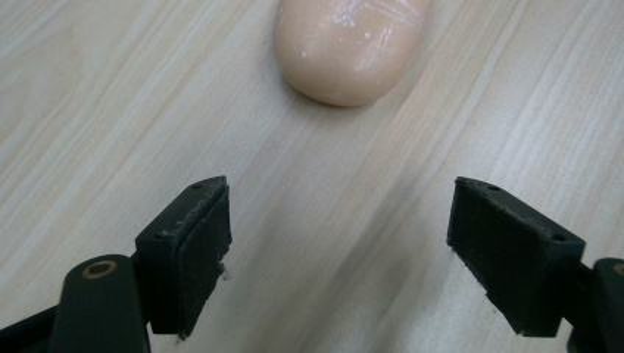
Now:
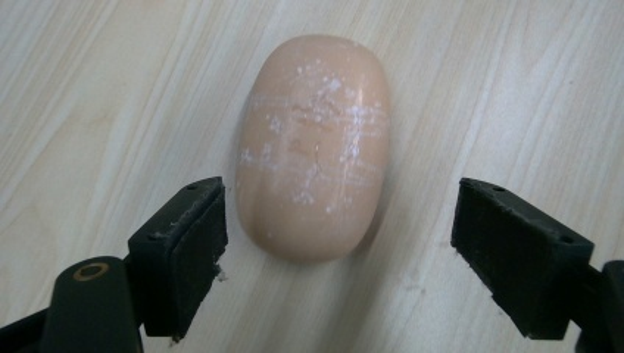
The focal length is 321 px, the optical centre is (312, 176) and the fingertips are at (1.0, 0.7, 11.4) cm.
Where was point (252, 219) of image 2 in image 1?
[289, 38]
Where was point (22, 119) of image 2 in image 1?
out of view
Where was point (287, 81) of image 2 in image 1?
out of view
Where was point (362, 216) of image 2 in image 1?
[397, 54]
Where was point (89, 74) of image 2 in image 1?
out of view
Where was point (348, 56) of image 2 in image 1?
out of view
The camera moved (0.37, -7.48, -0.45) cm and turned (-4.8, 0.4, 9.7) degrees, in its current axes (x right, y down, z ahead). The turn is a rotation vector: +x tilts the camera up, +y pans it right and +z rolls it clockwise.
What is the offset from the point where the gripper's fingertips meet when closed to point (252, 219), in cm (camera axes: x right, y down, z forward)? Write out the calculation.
Match in image 1: (289, 38)
Lens distortion: small
Corrected for the turn = (289, 38) rotated by (4.8, -0.4, -9.7) degrees = (260, 11)
Parallax in y = 11 - 219 = -208 px
Pixels from centre = 11 - 176 = -165 px
Depth = (focal length * move down - pixels from centre * move ahead) / parallax = (321 * (-7.48) - (-165) * (-0.45)) / (-208) = (-2401.08 - 74.25) / (-208) = -2475.33 / (-208) = 11.9 cm
Right of the camera = (x - centre x) * depth / focal length = (252 - 312) * 11.9 / 321 = -2.2 cm
Down from the camera = (y - centre y) * depth / focal length = (219 - 176) * 11.9 / 321 = 1.6 cm
Offset = (right, down, depth) - fingertips = (-2.2, 1.6, 11.9) - (1.0, 0.7, 11.4) = (-3.2, 0.9, 0.5) cm
Is that point where the fingertips would close? maybe
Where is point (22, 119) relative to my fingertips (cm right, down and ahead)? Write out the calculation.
Match in image 1: out of view, so can't triangulate
Depth by eye ~ 15.2 cm
Right of the camera ~ -13.9 cm
Down from the camera ~ -2.7 cm
Offset = (right, down, depth) - fingertips = (-13.9, -2.7, 15.2) - (1.0, 0.7, 11.4) = (-14.9, -3.4, 3.8) cm
Is that point where the fingertips would close? no
